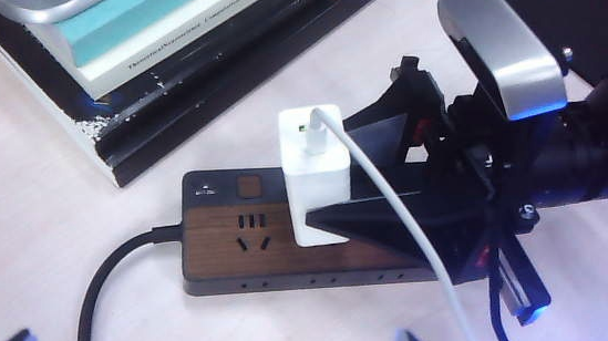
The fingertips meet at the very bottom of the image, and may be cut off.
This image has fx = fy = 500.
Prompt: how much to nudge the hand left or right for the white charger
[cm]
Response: 3.2 centimeters to the right

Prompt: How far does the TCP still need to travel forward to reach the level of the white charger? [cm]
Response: 13.3 centimeters

